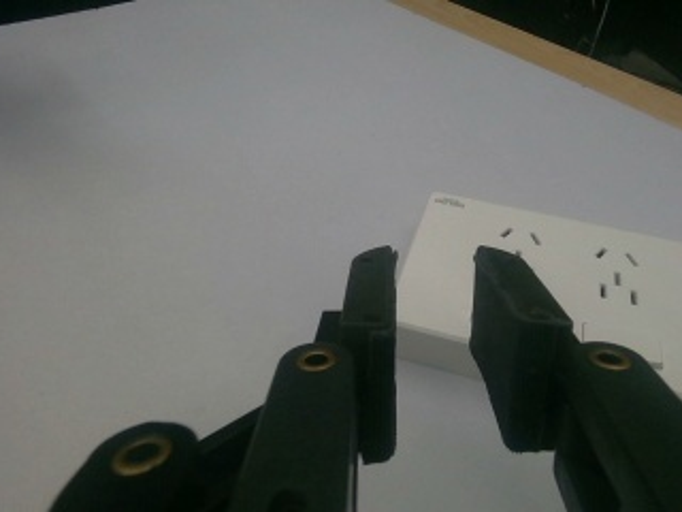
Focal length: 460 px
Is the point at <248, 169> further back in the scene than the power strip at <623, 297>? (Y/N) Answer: Y.
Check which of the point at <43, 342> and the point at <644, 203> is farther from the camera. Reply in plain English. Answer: Farther: the point at <644, 203>
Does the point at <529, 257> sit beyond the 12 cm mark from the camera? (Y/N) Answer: Y.
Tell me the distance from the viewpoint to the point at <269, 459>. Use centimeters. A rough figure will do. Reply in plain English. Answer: It's roughly 5 cm from the lens.
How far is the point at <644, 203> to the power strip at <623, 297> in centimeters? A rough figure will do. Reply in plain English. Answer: Estimated: 11 cm.
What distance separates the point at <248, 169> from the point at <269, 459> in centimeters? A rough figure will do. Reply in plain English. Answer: 26 cm
